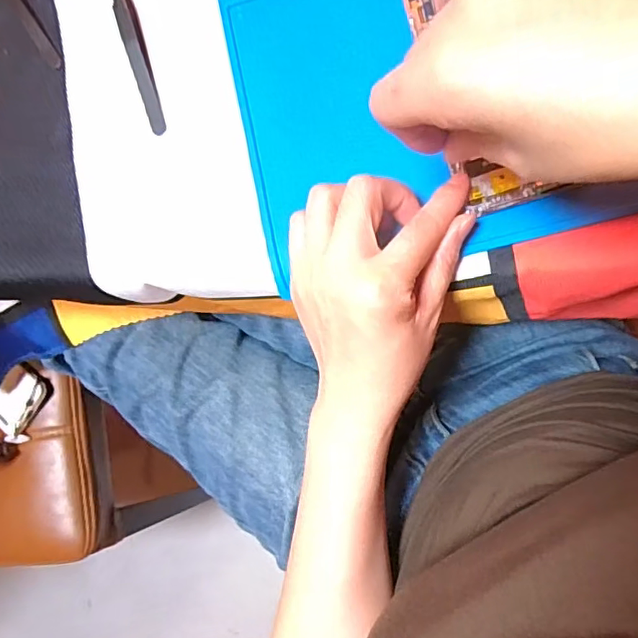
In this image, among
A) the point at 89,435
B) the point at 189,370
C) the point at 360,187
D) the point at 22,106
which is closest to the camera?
the point at 360,187

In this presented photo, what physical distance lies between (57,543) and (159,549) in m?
0.488

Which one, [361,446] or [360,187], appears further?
[361,446]

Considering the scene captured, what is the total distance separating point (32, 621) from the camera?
1183 mm

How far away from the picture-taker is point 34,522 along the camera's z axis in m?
0.709

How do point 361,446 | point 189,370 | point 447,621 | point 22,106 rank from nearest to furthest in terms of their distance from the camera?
point 447,621 → point 361,446 → point 22,106 → point 189,370

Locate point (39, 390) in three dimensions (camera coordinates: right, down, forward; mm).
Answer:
(-334, 95, 710)

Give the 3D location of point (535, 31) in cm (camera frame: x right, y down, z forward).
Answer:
(6.7, -8.6, 16.4)

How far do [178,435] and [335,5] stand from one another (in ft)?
1.220

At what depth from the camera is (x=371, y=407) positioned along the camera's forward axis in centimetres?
29.3

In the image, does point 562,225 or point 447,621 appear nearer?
point 447,621

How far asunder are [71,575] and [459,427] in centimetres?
108.7

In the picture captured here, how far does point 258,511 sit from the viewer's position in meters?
0.495

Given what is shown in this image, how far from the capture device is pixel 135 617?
1.156 m

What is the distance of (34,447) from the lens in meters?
0.724

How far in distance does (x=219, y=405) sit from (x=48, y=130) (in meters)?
0.247

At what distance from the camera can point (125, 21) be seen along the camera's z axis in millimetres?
370

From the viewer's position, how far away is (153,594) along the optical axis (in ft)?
3.779

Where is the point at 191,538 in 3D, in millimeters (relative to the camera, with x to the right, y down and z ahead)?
(-262, 477, 1159)

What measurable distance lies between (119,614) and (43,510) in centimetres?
59.3

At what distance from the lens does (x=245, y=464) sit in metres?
0.489

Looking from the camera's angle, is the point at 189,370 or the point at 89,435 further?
the point at 89,435

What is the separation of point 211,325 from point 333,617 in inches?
12.19
